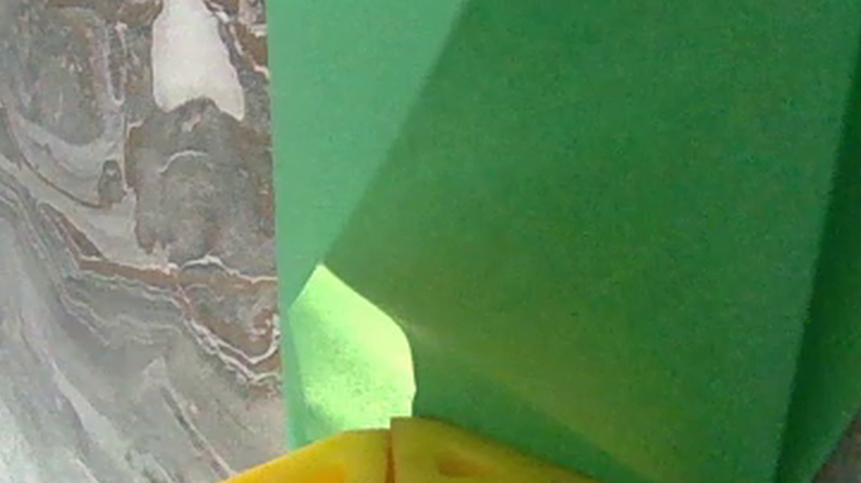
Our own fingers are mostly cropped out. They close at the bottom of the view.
For alignment with the folded paper at <694, 20>, is a rightward move of the end effector required? Return JSON.
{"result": true}
